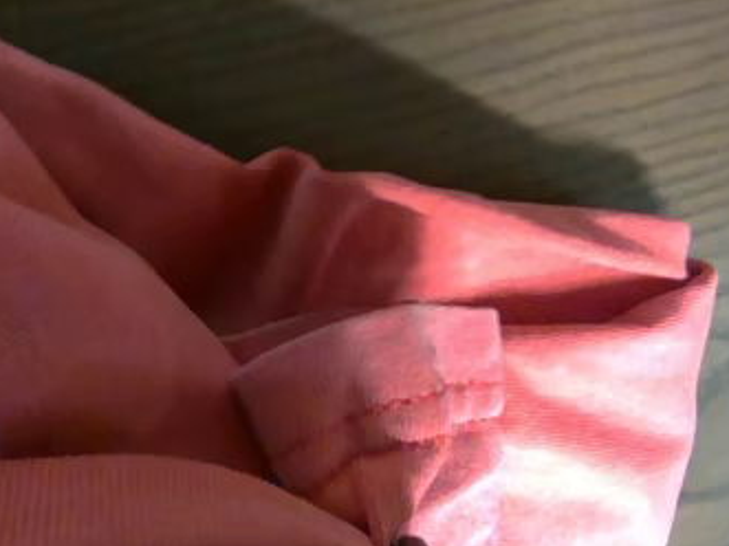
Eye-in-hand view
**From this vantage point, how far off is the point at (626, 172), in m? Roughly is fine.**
0.18 metres

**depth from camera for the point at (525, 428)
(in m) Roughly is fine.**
0.15 metres

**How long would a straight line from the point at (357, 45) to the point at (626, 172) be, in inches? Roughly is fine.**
3 inches

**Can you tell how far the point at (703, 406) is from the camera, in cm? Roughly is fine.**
20 centimetres

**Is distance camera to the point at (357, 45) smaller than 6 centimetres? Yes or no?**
no

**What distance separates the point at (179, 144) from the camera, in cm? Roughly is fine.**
13 centimetres

